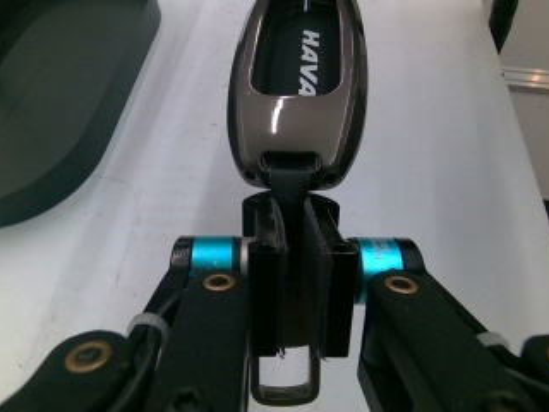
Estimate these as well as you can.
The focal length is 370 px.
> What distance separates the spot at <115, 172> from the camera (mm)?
roughly 262 millimeters
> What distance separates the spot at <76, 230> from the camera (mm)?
roughly 239 millimeters
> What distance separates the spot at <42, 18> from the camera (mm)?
roughly 353 millimeters
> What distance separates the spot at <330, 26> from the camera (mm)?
roughly 113 millimeters
